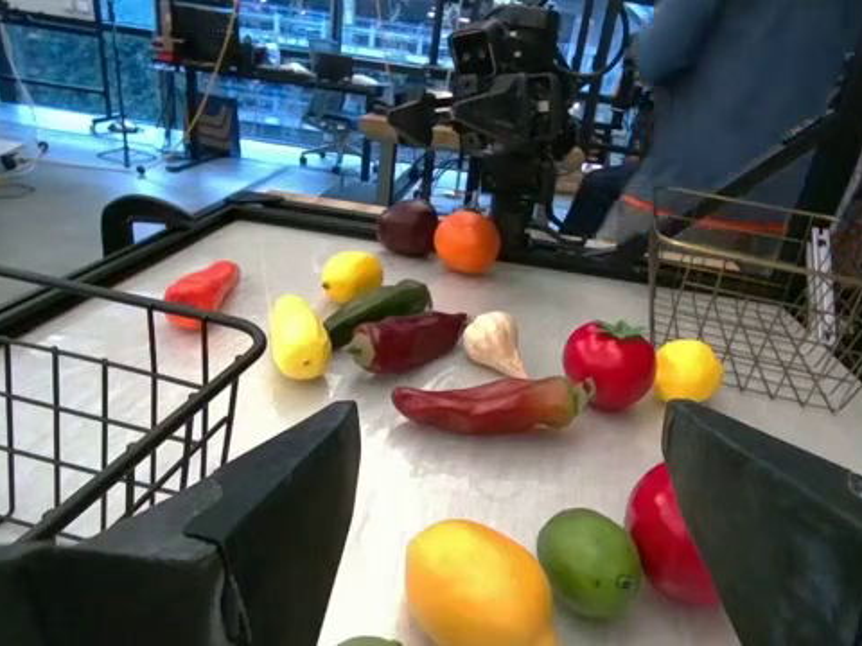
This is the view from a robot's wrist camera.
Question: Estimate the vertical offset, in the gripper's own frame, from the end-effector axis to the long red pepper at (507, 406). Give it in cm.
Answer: You'd move 12.8 cm down.

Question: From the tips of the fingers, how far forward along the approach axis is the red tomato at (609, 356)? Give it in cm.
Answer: I'd say 29.8 cm.

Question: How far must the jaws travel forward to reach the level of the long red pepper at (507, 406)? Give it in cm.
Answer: That'd be 25.5 cm.

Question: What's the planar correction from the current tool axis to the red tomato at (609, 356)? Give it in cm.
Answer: Move 10.0 cm right and 10.9 cm down.

